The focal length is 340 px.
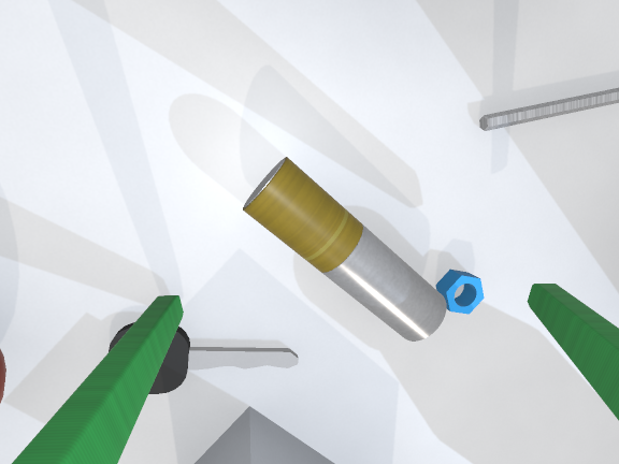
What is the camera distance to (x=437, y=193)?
110mm

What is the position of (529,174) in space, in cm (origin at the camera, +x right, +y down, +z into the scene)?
(7.5, -1.9, 11.5)

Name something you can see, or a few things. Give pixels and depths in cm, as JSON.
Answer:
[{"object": "battery", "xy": [345, 251], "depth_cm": 8.9}, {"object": "nut", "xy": [468, 292], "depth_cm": 11.7}, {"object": "key", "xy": [209, 359], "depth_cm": 10.5}]

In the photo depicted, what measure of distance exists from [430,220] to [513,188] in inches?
1.24

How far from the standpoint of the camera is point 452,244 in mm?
115

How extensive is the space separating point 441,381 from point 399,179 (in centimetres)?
7.8

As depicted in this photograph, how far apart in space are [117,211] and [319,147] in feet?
0.193

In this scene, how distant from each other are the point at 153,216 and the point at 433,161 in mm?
86

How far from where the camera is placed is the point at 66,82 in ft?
0.280

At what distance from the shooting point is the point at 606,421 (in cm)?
14.8

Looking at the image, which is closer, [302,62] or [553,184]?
[302,62]

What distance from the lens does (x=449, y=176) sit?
110mm

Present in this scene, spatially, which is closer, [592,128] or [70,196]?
[70,196]

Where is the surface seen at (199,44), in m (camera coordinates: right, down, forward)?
(-0.029, -0.049, 0.089)

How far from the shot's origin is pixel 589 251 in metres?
0.127

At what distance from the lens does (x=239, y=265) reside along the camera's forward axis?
0.103m

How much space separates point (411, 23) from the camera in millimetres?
97
